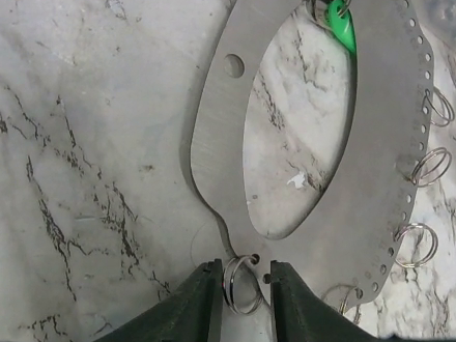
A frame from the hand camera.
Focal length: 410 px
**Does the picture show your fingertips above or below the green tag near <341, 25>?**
below

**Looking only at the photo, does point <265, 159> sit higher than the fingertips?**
yes

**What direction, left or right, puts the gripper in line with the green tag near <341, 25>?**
right

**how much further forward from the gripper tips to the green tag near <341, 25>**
10.5 cm

